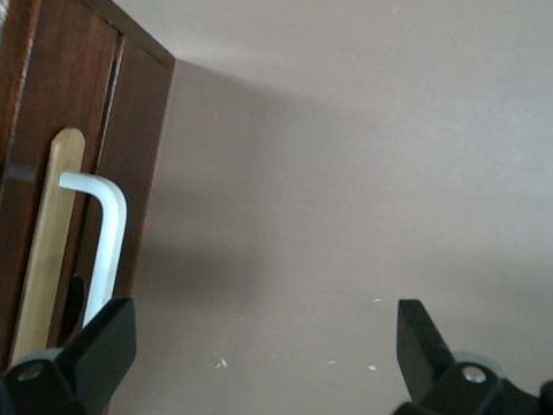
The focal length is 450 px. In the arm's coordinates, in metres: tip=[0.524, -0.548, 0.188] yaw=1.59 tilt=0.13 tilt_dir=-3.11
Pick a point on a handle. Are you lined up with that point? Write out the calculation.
Handle: pixel (106, 229)
Spot straight below the gripper: (282, 242)
Error right in the picture ≈ -0.077 m
Error up in the picture ≈ 0.029 m
Picture right, in the arm's axes = (cos(yaw), sin(yaw)) = (cos(1.59), sin(1.59)) = (-0.019, 1.000)
Picture up, in the arm's axes = (-sin(yaw), cos(yaw)) = (-1.000, -0.019)
Move = error right * picture right + error up * picture up = -0.077 * (-0.019, 1.000) + 0.029 * (-1.000, -0.019) = (-0.028, -0.078) m
Goal = tip + move = (0.524, -0.548) + (-0.028, -0.078) = (0.496, -0.626) m
Length of the move = sqrt((-0.028)^2 + (-0.078)^2) = 0.083 m
Lined up (within 0.02 m)? 0.083 >= 0.02, so no
